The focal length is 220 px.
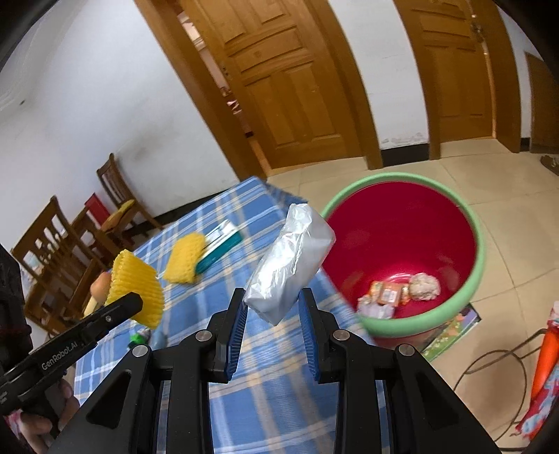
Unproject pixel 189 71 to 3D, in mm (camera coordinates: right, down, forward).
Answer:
(-506, -1001, 927)

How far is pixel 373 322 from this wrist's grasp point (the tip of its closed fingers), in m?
0.115

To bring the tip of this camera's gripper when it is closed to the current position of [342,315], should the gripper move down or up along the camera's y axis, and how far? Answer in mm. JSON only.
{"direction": "down", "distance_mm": 33}

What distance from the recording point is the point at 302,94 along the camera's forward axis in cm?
120.4

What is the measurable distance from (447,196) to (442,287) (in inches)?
8.26

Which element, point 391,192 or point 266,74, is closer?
point 391,192

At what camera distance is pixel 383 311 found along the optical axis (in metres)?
0.347

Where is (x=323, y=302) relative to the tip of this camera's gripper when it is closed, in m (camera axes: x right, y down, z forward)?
(0.046, 0.025, 0.070)

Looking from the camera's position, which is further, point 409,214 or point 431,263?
point 431,263

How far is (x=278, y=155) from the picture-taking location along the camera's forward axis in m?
1.646

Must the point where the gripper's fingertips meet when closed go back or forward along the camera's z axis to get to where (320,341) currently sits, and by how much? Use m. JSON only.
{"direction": "back", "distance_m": 0.054}

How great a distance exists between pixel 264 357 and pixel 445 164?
1.475 meters

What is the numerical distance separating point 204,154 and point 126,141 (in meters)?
0.742

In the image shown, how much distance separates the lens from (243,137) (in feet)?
4.718

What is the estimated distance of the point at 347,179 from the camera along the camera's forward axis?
4.209ft

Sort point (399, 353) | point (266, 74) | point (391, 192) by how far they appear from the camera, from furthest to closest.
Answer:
point (266, 74)
point (391, 192)
point (399, 353)

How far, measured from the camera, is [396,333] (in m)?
0.164

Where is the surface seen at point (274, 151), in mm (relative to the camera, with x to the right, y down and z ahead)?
(-5, -702, 1634)

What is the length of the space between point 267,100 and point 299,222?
1.552m

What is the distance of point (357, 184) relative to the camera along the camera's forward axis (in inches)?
12.44

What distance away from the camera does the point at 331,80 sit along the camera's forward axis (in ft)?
3.451

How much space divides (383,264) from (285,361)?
334 millimetres

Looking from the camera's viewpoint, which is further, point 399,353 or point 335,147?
point 335,147

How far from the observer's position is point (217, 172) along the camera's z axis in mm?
1480

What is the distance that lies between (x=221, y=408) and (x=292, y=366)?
0.272 feet

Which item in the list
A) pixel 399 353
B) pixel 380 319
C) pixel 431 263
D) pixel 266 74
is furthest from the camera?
pixel 266 74

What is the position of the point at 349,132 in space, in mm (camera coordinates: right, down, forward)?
(512, -730, 1290)
